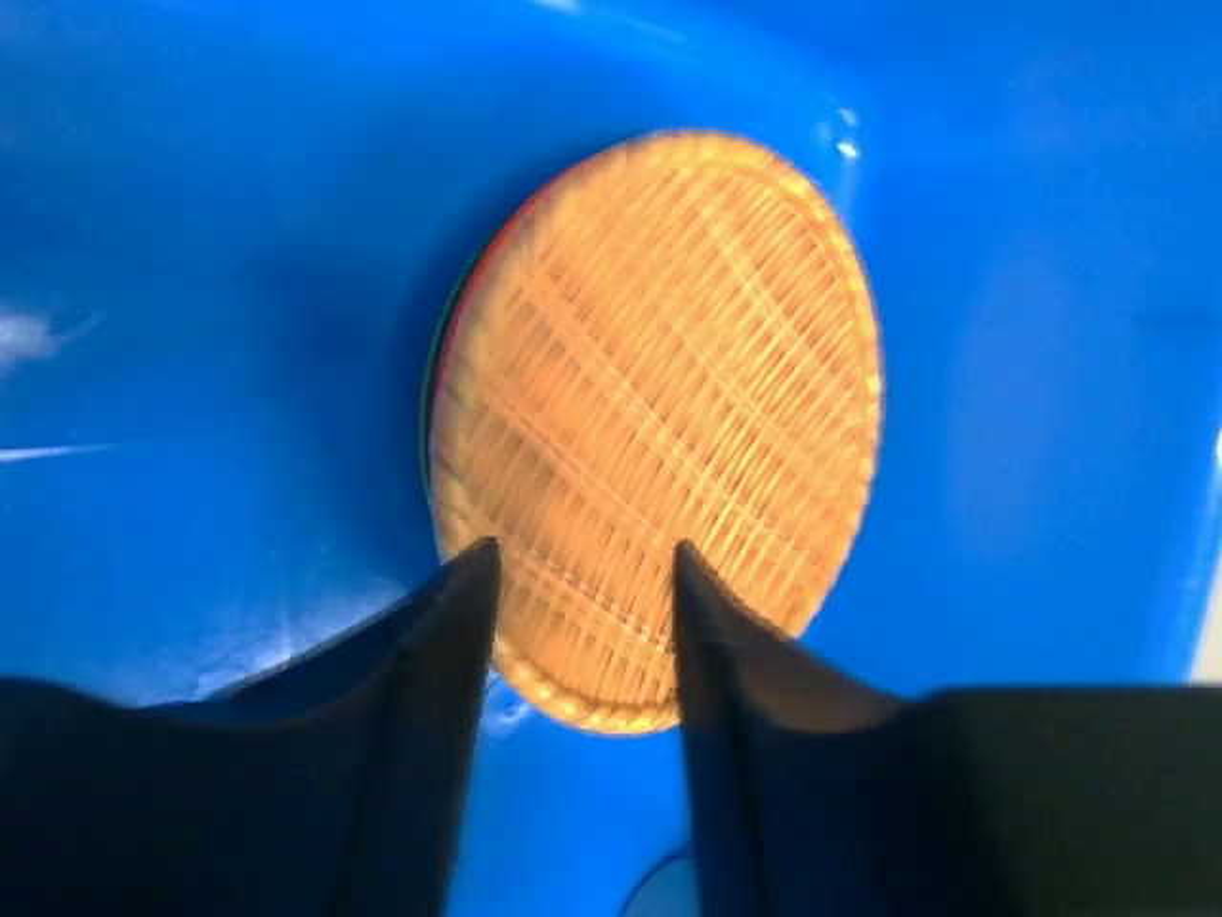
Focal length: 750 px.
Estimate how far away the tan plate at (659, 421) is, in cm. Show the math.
Real size ≈ 16.7 cm
Edge pixels: (655, 136), (655, 730)
Apparent size = 730 - 136 = 594 px
Distance from the camera = focal length * real size / apparent size = 750 * 16.7 / 594 = 21.1 cm
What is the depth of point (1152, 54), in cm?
21.7
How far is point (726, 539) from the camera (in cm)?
24.5
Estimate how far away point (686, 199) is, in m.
0.200
